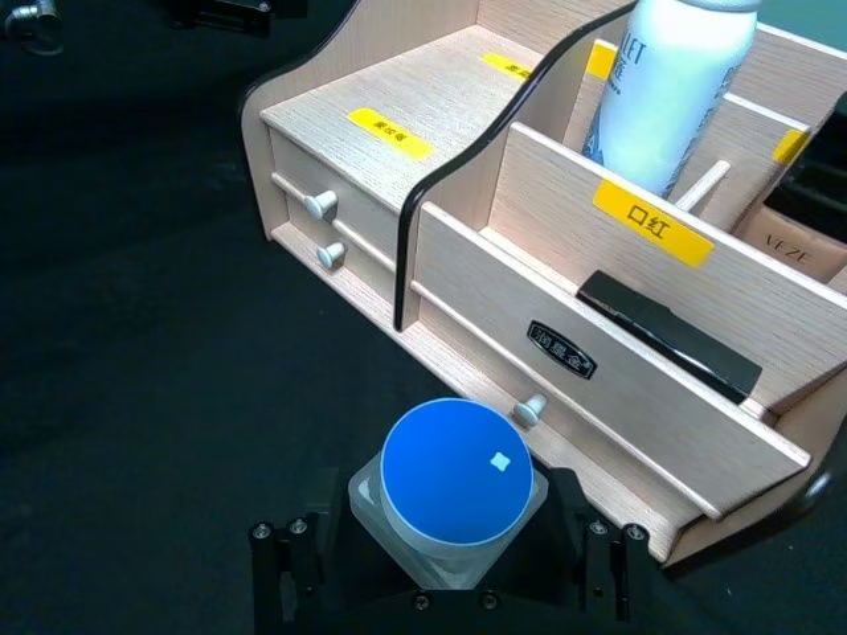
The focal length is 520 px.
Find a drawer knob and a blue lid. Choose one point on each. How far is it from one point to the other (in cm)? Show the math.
Drawer knob: at (527, 410), depth ≈ 23.1 cm
Blue lid: at (457, 463), depth ≈ 18.3 cm
Difference in the image plane ≈ 3.6 cm
Depth difference = 23.1 - 18.3 = 4.8 cm
Straight-line distance = sqrt(difference in the image plane^2 + depth difference^2) = sqrt(3.6^2 + 4.8^2) = 6.0 cm
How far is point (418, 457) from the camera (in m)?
0.184
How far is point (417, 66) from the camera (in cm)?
30.1
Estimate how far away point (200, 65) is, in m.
0.449
